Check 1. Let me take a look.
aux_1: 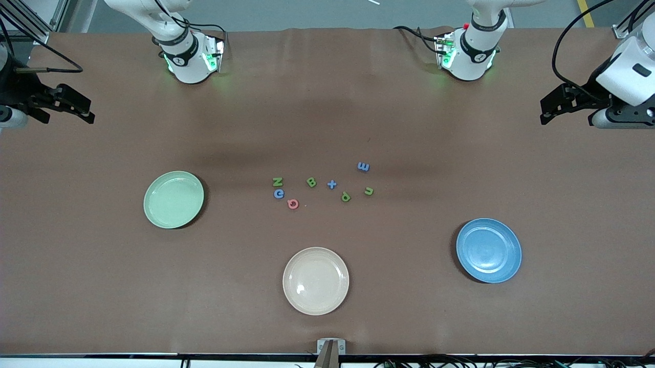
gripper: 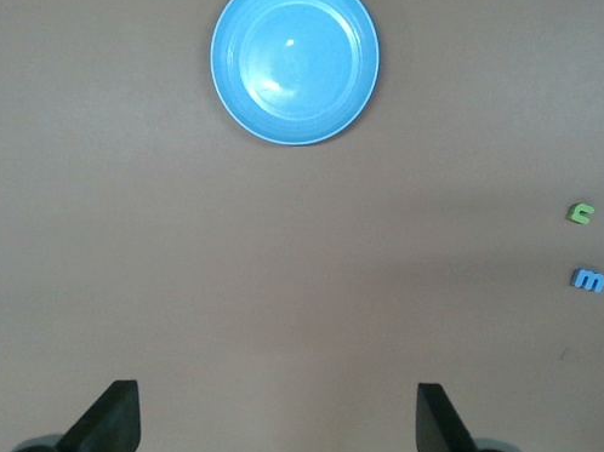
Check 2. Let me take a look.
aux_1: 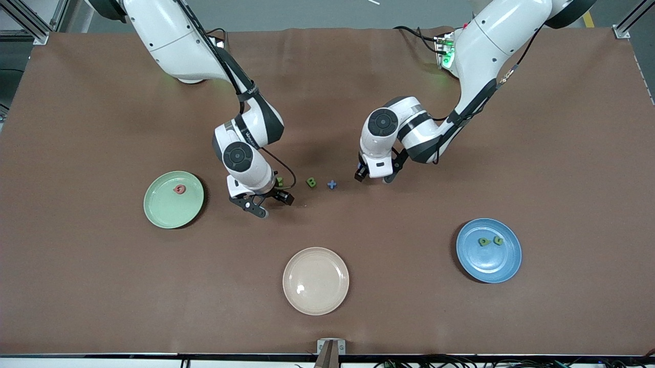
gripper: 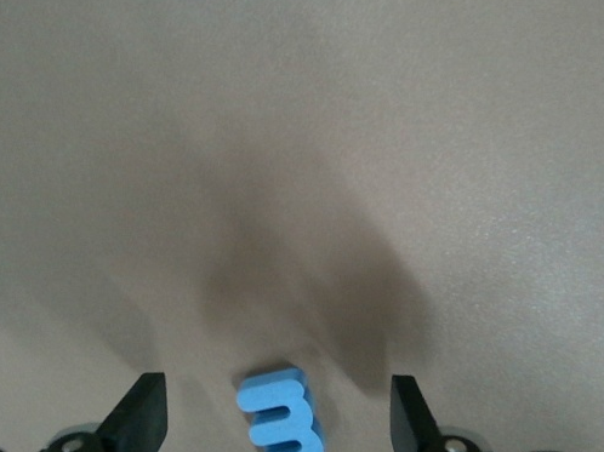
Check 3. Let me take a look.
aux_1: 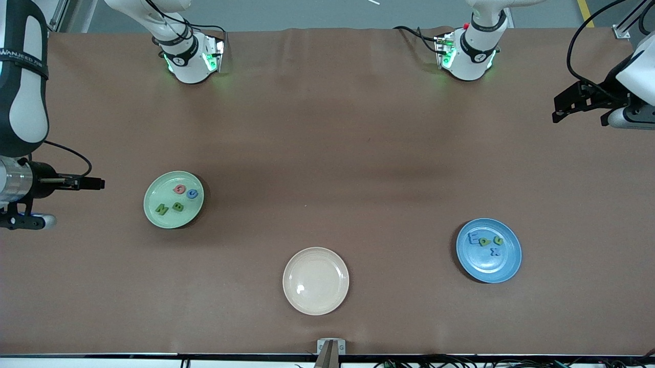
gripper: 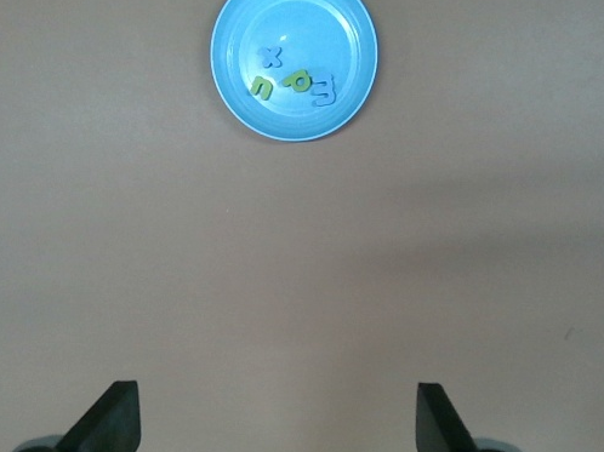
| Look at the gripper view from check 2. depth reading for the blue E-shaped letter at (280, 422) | 0.159 m. |
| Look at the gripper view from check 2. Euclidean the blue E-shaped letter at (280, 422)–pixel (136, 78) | 0.122 m. |
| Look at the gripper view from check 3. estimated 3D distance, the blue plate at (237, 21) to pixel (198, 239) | 0.277 m. |
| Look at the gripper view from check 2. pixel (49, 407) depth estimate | 0.173 m. |
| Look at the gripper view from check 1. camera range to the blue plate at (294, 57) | 0.574 m. |
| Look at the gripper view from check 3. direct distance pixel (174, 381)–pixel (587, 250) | 0.596 m. |
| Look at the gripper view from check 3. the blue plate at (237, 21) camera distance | 0.565 m. |
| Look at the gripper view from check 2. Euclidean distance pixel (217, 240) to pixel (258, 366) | 0.046 m. |
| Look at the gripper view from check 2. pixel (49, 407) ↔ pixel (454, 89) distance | 0.179 m. |
